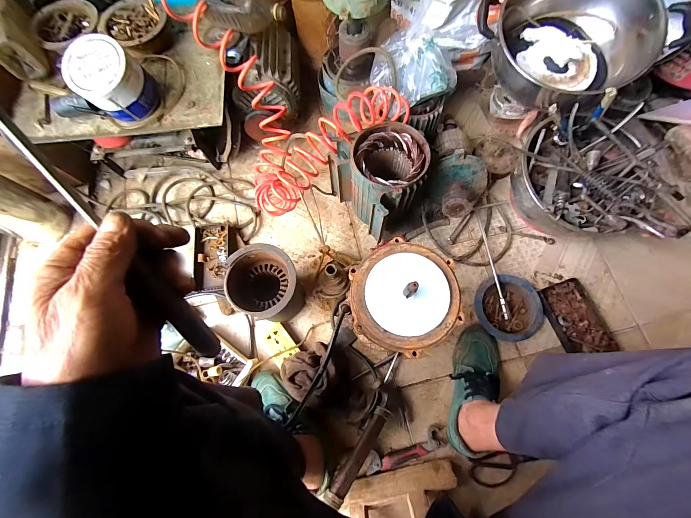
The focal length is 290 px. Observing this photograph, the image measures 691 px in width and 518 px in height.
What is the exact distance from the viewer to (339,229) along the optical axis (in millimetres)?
801

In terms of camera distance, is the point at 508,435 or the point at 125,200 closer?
the point at 508,435

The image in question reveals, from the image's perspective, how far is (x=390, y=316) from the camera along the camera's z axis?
39.1 cm

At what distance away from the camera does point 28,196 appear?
728 millimetres

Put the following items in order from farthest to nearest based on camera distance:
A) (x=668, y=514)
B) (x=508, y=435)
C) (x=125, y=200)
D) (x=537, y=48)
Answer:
1. (x=125, y=200)
2. (x=537, y=48)
3. (x=508, y=435)
4. (x=668, y=514)

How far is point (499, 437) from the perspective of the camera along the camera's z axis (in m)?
0.489

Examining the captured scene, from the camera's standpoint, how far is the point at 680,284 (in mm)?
735

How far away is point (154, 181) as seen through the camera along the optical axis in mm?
845

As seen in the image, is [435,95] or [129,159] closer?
[435,95]

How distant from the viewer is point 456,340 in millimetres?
704

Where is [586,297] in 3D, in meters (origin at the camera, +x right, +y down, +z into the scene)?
(0.574, 0.091, 0.699)

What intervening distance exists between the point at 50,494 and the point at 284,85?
0.841 metres

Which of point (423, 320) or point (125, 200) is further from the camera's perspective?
point (125, 200)

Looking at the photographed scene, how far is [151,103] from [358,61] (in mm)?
528

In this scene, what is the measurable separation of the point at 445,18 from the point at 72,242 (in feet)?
2.980

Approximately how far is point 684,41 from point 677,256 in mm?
485

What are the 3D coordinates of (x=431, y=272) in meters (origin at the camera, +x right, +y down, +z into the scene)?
(0.118, 0.019, 0.403)

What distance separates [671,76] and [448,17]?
26.10 inches

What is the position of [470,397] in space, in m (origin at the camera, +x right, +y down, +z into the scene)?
(0.244, 0.271, 0.572)

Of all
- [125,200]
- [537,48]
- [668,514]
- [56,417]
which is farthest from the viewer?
[125,200]

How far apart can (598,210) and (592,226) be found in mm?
40

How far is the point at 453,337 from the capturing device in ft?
2.333

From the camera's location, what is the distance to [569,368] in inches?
17.63
